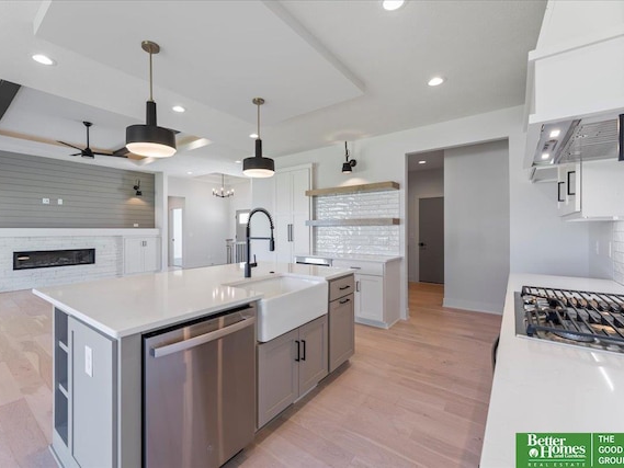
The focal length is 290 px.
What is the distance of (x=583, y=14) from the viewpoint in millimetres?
1156

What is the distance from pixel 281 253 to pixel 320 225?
43.8 inches

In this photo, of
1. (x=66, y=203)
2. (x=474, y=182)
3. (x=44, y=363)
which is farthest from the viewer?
(x=66, y=203)

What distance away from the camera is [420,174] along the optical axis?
7429 millimetres

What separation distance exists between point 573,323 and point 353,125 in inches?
139

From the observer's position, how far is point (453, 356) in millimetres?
3055

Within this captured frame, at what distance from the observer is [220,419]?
4.95 feet

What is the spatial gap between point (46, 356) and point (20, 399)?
0.84m

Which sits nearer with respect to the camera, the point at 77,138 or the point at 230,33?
the point at 230,33

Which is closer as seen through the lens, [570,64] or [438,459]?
[570,64]

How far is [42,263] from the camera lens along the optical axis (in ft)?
20.4

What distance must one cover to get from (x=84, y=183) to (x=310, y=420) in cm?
783

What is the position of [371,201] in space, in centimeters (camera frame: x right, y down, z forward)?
(94, -53, 476)

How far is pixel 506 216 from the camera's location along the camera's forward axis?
457 centimetres

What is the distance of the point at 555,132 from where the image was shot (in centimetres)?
122

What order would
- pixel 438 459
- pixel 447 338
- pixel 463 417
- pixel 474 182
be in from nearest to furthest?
pixel 438 459
pixel 463 417
pixel 447 338
pixel 474 182

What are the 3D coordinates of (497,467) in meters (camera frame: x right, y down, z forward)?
(0.35, 0.44, 0.57)

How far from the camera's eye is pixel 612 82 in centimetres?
103

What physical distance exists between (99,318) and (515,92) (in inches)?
164

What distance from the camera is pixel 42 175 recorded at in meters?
6.26

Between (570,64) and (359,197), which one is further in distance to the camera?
(359,197)

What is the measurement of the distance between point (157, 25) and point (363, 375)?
3.12m

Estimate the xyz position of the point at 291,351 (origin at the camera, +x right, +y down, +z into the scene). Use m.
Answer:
(-0.15, 0.82, 2.04)
